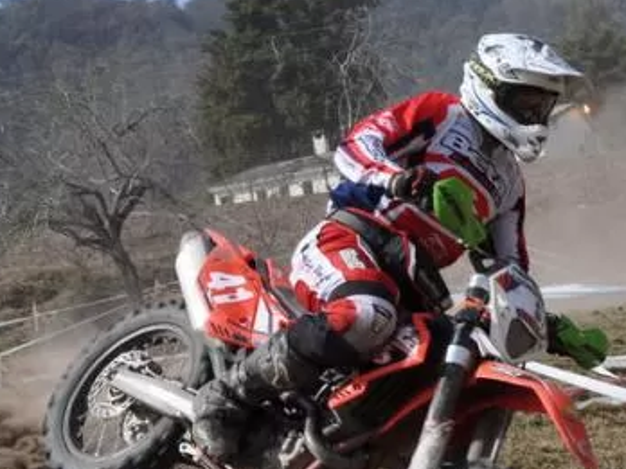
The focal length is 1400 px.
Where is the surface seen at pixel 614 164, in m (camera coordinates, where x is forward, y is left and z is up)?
(51.21, -11.16, 2.62)

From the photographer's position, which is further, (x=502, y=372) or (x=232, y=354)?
(x=232, y=354)

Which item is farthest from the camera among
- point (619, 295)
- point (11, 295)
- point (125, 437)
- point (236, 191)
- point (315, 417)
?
point (236, 191)

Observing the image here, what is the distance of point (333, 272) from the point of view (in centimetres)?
590

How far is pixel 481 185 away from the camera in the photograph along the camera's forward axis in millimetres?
5926

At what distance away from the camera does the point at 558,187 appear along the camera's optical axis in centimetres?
4845

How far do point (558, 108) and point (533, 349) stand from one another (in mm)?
1222

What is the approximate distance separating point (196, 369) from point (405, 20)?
33871 mm

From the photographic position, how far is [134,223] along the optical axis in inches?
1709

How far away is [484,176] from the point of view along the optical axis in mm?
5949

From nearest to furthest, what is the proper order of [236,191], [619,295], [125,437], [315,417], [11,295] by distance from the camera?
[315,417]
[125,437]
[619,295]
[11,295]
[236,191]

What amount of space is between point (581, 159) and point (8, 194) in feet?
90.9

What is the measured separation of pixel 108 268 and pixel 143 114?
1233 centimetres

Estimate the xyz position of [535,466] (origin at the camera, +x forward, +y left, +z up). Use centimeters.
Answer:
(773, -124, -130)

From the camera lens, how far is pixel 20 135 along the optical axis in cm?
3198

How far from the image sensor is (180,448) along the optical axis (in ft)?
21.5

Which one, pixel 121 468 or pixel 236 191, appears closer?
pixel 121 468

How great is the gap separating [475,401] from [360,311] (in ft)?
2.09

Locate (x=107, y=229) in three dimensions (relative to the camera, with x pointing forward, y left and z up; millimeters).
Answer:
(28955, 4115, 92)

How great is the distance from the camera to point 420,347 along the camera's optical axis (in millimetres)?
5537

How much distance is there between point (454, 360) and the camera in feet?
17.0

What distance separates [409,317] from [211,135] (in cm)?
5579

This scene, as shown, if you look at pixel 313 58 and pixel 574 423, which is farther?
pixel 313 58
